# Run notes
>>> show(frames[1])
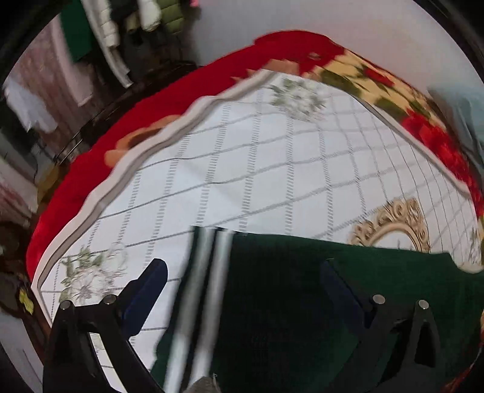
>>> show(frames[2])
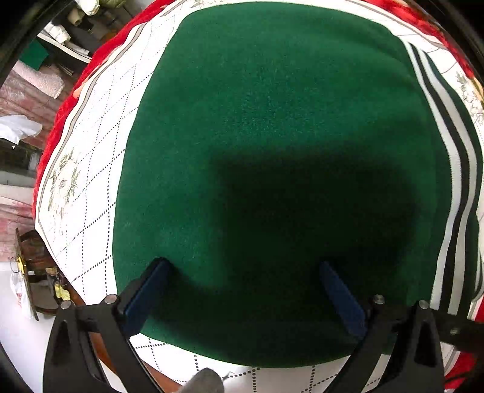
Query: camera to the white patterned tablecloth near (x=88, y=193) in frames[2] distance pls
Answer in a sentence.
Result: It's roughly 0.176 m from the lens.
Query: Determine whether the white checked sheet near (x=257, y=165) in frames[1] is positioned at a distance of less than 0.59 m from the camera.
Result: Yes.
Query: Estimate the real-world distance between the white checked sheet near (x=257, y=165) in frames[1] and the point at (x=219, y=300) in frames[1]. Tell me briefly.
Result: Around 0.200 m, point to point.
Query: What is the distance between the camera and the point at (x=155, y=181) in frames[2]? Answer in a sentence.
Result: The camera is 0.115 m from the point at (x=155, y=181) in frames[2].
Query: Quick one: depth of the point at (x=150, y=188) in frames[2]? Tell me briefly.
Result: Somewhere near 0.115 m.
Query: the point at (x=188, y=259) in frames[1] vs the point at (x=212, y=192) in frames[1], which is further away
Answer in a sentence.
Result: I think the point at (x=212, y=192) in frames[1].
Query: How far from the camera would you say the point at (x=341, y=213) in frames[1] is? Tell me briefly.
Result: Somewhere near 0.246 m.
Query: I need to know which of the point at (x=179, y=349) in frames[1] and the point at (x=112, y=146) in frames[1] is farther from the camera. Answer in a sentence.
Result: That would be the point at (x=112, y=146) in frames[1].
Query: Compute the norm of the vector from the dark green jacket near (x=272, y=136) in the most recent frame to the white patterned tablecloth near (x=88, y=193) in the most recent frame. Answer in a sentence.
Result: That's roughly 0.232 m.
